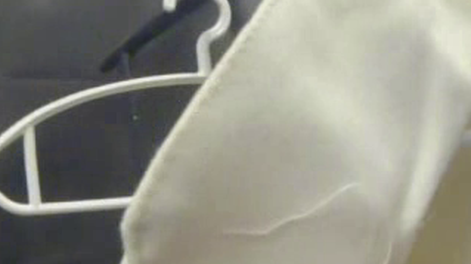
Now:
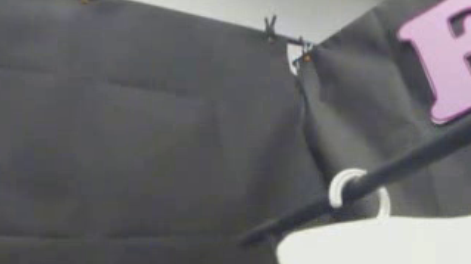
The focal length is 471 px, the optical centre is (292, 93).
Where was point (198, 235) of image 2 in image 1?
[96, 81]
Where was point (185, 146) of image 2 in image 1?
out of view
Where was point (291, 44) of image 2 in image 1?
out of view
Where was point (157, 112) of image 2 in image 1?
out of view
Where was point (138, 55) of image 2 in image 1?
out of view
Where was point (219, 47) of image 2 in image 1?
out of view
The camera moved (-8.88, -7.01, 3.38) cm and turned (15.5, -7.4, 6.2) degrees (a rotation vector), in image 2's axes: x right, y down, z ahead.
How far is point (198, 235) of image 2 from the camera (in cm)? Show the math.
Match in image 1: (96, 81)
Lens distortion: too large to triangulate
Depth by eye ≈ 96.7 cm
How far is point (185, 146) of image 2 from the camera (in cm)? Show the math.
Match in image 1: out of view, so can't triangulate
Depth by eye ≈ 112.1 cm
